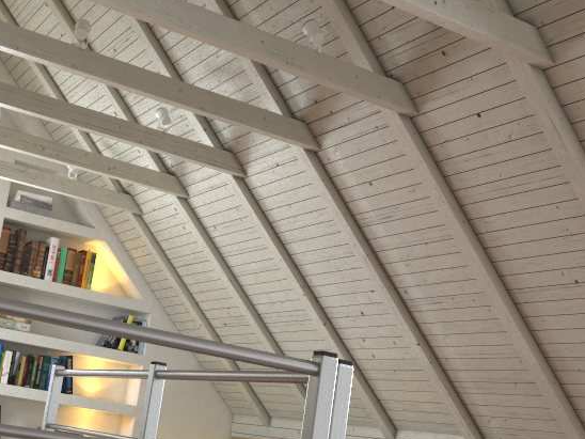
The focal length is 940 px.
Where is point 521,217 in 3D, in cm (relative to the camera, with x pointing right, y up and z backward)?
(77, 0, -330)

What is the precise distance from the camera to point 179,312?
5784 millimetres

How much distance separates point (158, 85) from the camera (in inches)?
138

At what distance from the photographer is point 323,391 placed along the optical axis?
5.00 ft

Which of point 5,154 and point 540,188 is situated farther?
point 5,154

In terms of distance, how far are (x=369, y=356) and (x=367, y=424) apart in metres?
0.57

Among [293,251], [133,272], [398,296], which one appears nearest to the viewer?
[398,296]

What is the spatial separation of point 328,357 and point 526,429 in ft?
8.68

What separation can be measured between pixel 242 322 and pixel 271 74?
72.1 inches

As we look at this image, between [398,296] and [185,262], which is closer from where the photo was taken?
[398,296]

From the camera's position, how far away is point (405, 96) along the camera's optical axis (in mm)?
3347

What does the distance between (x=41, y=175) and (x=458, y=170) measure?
258 cm

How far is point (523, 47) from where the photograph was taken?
2808 mm

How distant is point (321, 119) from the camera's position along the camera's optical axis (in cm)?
376

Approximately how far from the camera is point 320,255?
14.1 feet

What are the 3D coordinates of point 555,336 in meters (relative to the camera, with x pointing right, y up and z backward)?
(0.95, -0.43, -3.51)

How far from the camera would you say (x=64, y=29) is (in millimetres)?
4737

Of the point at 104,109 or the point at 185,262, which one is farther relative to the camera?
the point at 185,262

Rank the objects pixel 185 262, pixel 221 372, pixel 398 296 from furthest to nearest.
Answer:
pixel 185 262 → pixel 398 296 → pixel 221 372

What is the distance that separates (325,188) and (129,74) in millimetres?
961

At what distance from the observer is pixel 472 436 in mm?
4172

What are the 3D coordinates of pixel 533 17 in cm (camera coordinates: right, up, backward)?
(69, 58, -284)

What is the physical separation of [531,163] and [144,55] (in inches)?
79.8
